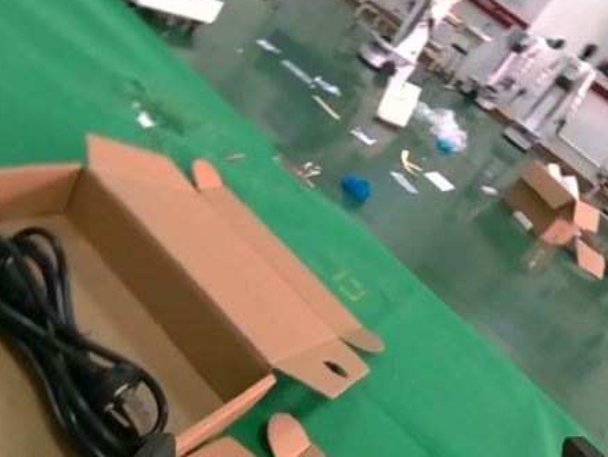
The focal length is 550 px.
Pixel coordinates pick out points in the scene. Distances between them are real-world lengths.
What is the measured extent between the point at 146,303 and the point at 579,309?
149.68 inches

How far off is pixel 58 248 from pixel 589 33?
23.758ft

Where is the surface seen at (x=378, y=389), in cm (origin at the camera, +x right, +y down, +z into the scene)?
(7.4, 15.8, 53.2)

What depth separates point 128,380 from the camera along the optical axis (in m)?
0.342

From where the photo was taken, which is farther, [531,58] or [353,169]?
[531,58]

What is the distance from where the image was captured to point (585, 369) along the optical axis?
2913mm

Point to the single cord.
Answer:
[43,337]

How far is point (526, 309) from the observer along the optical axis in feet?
9.966

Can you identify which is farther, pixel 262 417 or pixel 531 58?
pixel 531 58

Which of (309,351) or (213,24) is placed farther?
(213,24)

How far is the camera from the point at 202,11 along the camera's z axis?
3087 mm

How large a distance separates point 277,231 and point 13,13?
0.458 metres

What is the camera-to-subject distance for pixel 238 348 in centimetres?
41.2

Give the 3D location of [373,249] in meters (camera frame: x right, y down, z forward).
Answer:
(0.097, 0.030, 0.756)

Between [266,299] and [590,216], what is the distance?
4.030m

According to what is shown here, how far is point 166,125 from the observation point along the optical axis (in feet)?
2.336

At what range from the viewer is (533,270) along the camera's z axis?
3607 millimetres

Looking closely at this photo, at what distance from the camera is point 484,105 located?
7.077m
